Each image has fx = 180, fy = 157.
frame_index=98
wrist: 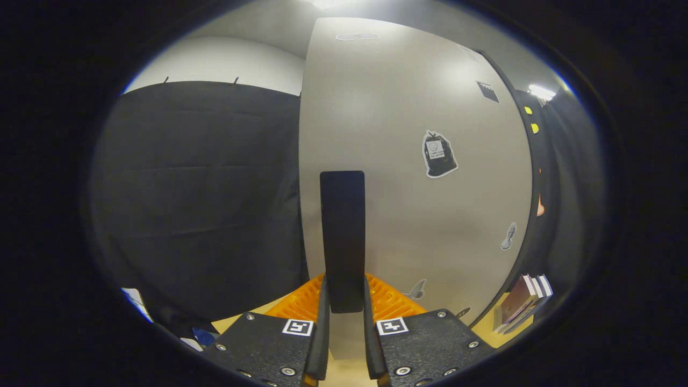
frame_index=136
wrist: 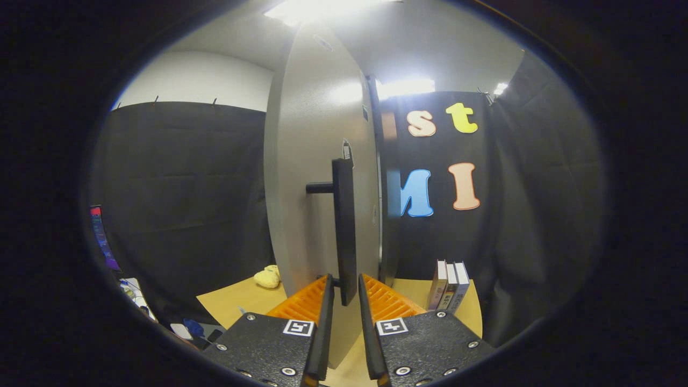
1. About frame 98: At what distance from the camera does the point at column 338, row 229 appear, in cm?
about 11.9 cm
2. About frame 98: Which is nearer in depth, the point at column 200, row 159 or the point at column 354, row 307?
the point at column 354, row 307
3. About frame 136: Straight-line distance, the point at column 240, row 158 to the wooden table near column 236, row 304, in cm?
about 105.1 cm
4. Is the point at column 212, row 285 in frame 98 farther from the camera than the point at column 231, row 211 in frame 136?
no
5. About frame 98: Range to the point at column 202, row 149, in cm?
about 47.8 cm
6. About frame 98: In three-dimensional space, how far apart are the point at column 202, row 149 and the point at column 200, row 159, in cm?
about 4.4 cm
